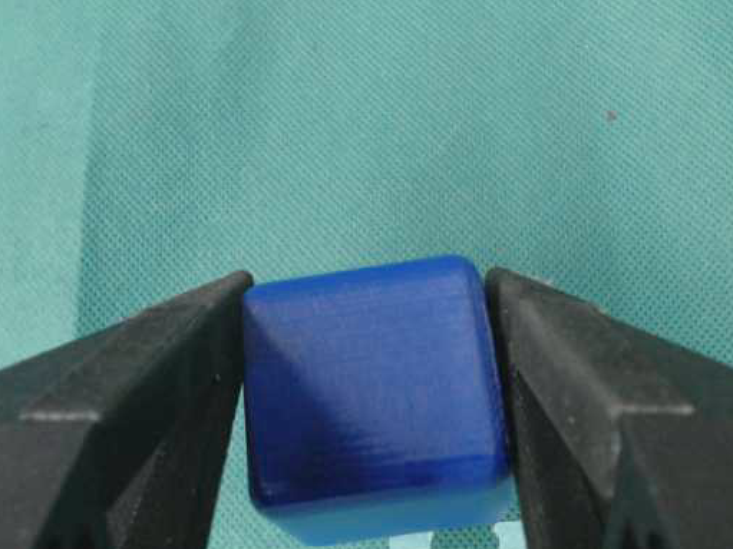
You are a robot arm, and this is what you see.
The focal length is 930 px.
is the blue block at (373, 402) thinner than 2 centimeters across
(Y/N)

N

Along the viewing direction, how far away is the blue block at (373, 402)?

~13 centimeters

